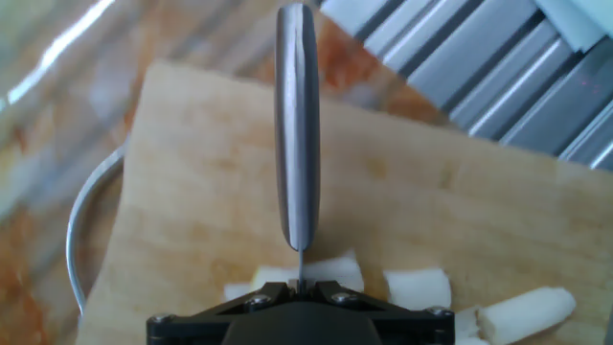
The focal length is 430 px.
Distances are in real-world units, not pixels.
Straight-line distance, the spot at 67,111 to the spot at 231,57: twelve centimetres.
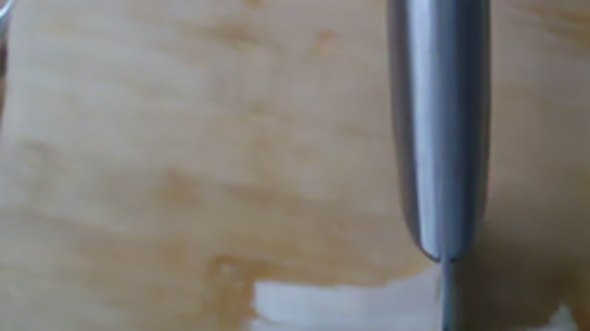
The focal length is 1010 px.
Straight-line distance, the spot at 477,57 to the spot at 503,173: thirteen centimetres.
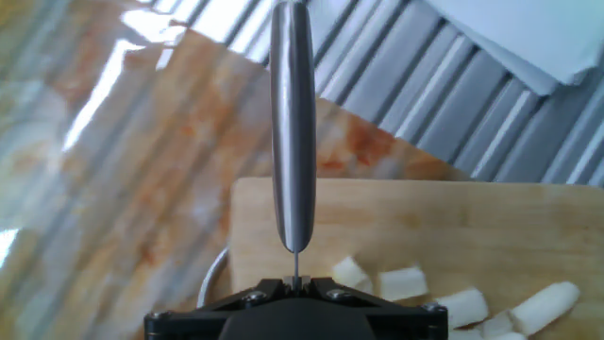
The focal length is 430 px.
Straight-line distance, the spot at 570,244 to the spot at 57,303: forty-six centimetres.
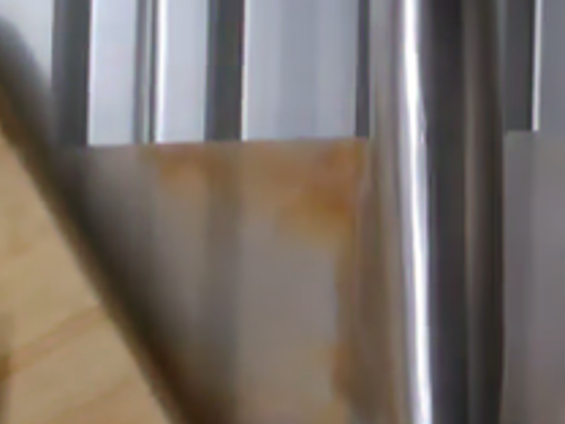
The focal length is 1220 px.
Straight-line distance, the spot at 267,284 to the spot at 430,72: nineteen centimetres.
